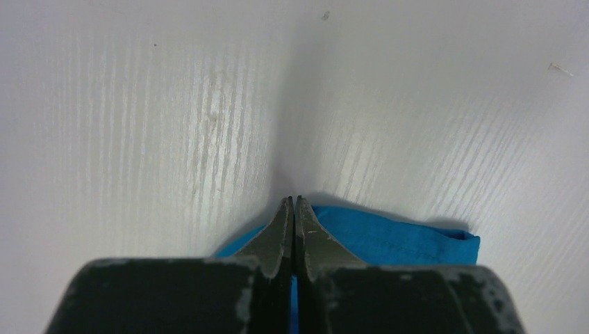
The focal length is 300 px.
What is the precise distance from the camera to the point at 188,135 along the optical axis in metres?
0.14

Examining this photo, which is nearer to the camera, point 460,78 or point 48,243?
point 460,78

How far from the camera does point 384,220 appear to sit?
0.519ft

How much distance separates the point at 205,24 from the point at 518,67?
13.6 centimetres

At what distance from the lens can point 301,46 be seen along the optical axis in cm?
12.6

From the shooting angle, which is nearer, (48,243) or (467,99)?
(467,99)

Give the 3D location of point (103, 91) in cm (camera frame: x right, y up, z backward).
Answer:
(-8.7, 3.4, -13.2)

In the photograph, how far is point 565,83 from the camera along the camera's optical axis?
5.27 inches

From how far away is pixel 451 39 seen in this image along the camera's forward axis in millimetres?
126

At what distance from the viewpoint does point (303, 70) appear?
13.0cm

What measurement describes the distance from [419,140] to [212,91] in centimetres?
9.9

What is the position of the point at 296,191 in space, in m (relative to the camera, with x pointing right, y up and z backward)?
(-0.002, -0.012, -0.153)

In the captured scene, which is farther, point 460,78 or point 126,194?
point 126,194

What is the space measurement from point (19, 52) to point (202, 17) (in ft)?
0.26

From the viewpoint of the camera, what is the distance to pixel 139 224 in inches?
6.28

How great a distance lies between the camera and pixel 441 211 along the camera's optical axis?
159mm

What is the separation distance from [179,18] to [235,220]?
98 millimetres

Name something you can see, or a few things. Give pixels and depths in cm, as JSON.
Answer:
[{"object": "blue t-shirt", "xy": [389, 240], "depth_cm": 16.2}]
